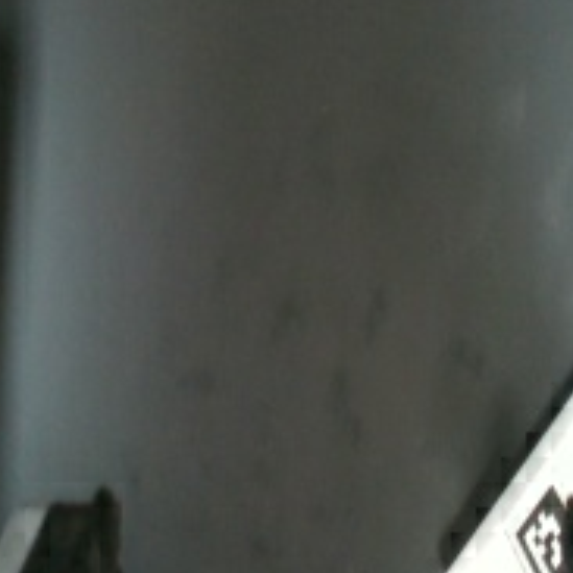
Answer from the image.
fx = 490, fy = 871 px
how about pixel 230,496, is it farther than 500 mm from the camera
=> Nope.
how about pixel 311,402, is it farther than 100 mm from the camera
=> Yep.
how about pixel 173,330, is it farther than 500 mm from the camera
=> Nope.
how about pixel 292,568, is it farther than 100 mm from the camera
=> Yep.
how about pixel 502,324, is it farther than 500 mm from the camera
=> Nope.
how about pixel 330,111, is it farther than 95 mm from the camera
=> Yep.
